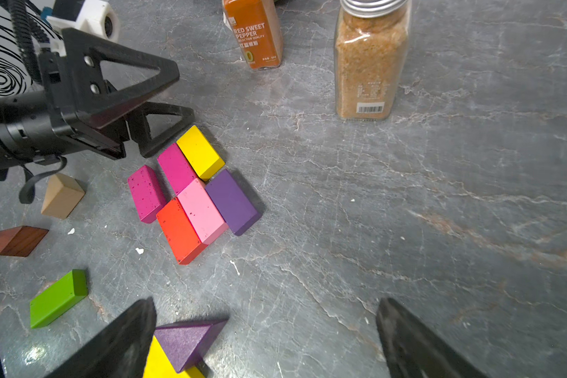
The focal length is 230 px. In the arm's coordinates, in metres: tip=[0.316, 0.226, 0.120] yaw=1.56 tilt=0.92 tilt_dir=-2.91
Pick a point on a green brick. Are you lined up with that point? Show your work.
Green brick: pixel (69, 290)
Where the gripper would land if lowered vertically: (307, 299)
Gap right in the image: about -0.251 m
Gap up in the image: about 0.005 m
Image right, in the arm's axes = (cos(yaw), sin(yaw)) = (cos(1.56), sin(1.56)) = (0.011, 1.000)
Image up, in the arm's axes = (-sin(yaw), cos(yaw)) = (-1.000, 0.011)
Move = gap right * image right + gap up * image up = -0.251 * (0.011, 1.000) + 0.005 * (-1.000, 0.011) = (-0.008, -0.251) m
New position = tip + move = (0.316, 0.226) + (-0.008, -0.251) = (0.308, -0.025) m
Distance to move = sqrt((-0.008)^2 + (-0.251)^2) = 0.251 m
Lined up (within 0.02 m)? 0.251 >= 0.02, so no
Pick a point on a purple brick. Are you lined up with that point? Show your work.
Purple brick: pixel (235, 206)
Where the gripper would land if lowered vertically: (307, 299)
Gap right in the image: about -0.062 m
Gap up in the image: about 0.075 m
Image right, in the arm's axes = (cos(yaw), sin(yaw)) = (cos(1.56), sin(1.56)) = (0.011, 1.000)
Image up, in the arm's axes = (-sin(yaw), cos(yaw)) = (-1.000, 0.011)
Move = gap right * image right + gap up * image up = -0.062 * (0.011, 1.000) + 0.075 * (-1.000, 0.011) = (-0.076, -0.061) m
New position = tip + move = (0.316, 0.226) + (-0.076, -0.061) = (0.240, 0.165) m
Distance to move = sqrt((-0.076)^2 + (-0.061)^2) = 0.097 m
Lined up (within 0.02 m)? 0.097 >= 0.02, so no
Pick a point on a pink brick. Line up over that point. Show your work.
Pink brick: pixel (149, 199)
Where the gripper would land if lowered vertically: (307, 299)
Gap right in the image: about -0.165 m
Gap up in the image: about 0.091 m
Image right, in the arm's axes = (cos(yaw), sin(yaw)) = (cos(1.56), sin(1.56)) = (0.011, 1.000)
Image up, in the arm's axes = (-sin(yaw), cos(yaw)) = (-1.000, 0.011)
Move = gap right * image right + gap up * image up = -0.165 * (0.011, 1.000) + 0.091 * (-1.000, 0.011) = (-0.093, -0.164) m
New position = tip + move = (0.316, 0.226) + (-0.093, -0.164) = (0.223, 0.062) m
Distance to move = sqrt((-0.093)^2 + (-0.164)^2) = 0.189 m
Lined up to begin with (within 0.02 m)? 0.189 >= 0.02, so no
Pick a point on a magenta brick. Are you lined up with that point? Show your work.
Magenta brick: pixel (179, 172)
Where the gripper would land if lowered vertically: (307, 299)
Gap right in the image: about -0.131 m
Gap up in the image: about 0.119 m
Image right, in the arm's axes = (cos(yaw), sin(yaw)) = (cos(1.56), sin(1.56)) = (0.011, 1.000)
Image up, in the arm's axes = (-sin(yaw), cos(yaw)) = (-1.000, 0.011)
Move = gap right * image right + gap up * image up = -0.131 * (0.011, 1.000) + 0.119 * (-1.000, 0.011) = (-0.120, -0.130) m
New position = tip + move = (0.316, 0.226) + (-0.120, -0.130) = (0.196, 0.096) m
Distance to move = sqrt((-0.120)^2 + (-0.130)^2) = 0.177 m
Lined up (within 0.02 m)? 0.177 >= 0.02, so no
